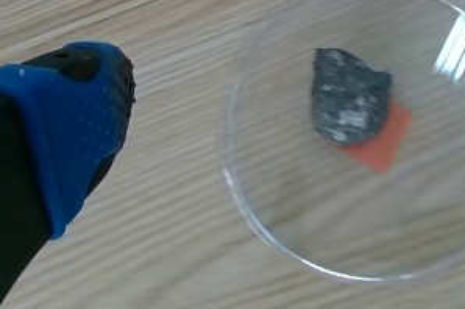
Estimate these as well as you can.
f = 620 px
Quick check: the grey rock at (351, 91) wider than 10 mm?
yes
